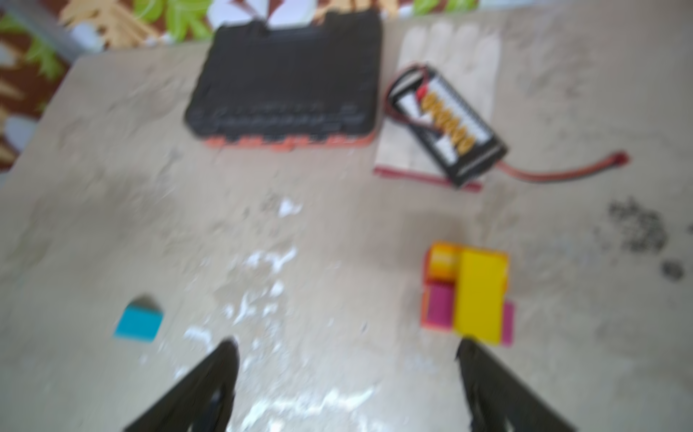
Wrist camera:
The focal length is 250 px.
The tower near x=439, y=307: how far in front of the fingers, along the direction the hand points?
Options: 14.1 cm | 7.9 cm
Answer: 7.9 cm
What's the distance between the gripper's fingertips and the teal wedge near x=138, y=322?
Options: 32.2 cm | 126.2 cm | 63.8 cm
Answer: 32.2 cm
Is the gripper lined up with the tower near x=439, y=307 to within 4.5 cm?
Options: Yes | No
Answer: No
